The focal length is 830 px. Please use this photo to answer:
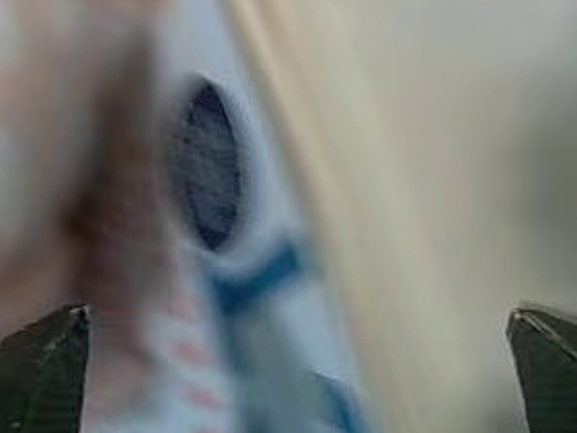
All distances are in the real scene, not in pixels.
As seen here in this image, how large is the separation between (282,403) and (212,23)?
61mm

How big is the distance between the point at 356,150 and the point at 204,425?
2.45 inches

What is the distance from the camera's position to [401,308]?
0.120 m

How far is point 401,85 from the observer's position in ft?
0.390

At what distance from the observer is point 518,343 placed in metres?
0.111

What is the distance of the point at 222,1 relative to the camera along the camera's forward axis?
12.6 cm

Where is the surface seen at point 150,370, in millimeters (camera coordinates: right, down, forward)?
(-27, 30, 163)

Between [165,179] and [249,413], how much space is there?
42 mm

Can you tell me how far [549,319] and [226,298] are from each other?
0.176ft

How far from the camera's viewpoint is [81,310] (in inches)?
4.35

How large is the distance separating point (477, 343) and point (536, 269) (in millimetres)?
15

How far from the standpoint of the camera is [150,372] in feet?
0.535

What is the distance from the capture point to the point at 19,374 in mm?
88

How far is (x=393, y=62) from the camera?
0.119m

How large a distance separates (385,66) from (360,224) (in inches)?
0.90

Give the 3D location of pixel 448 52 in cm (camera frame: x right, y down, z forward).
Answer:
(2.1, -2.1, 11.1)

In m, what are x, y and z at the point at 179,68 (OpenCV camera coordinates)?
(-0.018, -0.024, 0.136)

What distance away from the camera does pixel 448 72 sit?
112 mm
